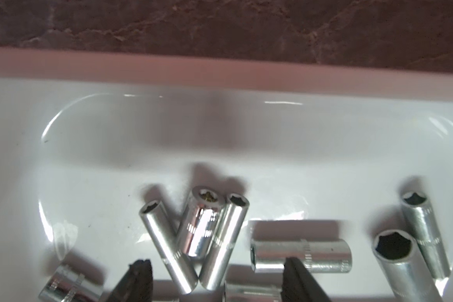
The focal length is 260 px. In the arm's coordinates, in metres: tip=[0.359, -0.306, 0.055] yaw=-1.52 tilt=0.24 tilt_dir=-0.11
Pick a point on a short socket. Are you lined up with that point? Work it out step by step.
Short socket: at (204, 203)
Where the gripper would land: (214, 222)
Offset right in the picture ≈ -0.005 m
Offset up in the picture ≈ 0.009 m
Picture right, in the arm's axes = (cos(yaw), sin(yaw)) = (cos(-1.52), sin(-1.52)) = (0.051, -0.999)
Picture up, in the arm's axes = (-sin(yaw), cos(yaw)) = (0.999, 0.051)
Move = offset right × picture right + offset up × picture up = -0.005 × (0.051, -0.999) + 0.009 × (0.999, 0.051) = (0.009, 0.005) m
Target = tip + move = (0.359, -0.306) + (0.009, 0.005) = (0.368, -0.301) m
Distance to move = √(0.009² + 0.005²) = 0.010 m
Lined up (within 0.02 m)? 0.010 < 0.02, so yes
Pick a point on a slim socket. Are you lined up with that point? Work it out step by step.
Slim socket: at (153, 213)
Where the gripper would land: (214, 222)
Offset right in the picture ≈ -0.029 m
Offset up in the picture ≈ 0.002 m
Picture right, in the arm's axes = (cos(yaw), sin(yaw)) = (cos(-1.52), sin(-1.52)) = (0.051, -0.999)
Picture up, in the arm's axes = (-sin(yaw), cos(yaw)) = (0.999, 0.051)
Move = offset right × picture right + offset up × picture up = -0.029 × (0.051, -0.999) + 0.002 × (0.999, 0.051) = (0.001, 0.029) m
Target = tip + move = (0.359, -0.306) + (0.001, 0.029) = (0.360, -0.277) m
Distance to move = √(0.001² + 0.029²) = 0.029 m
Lined up (within 0.02 m)? 0.029 ≥ 0.02, so no
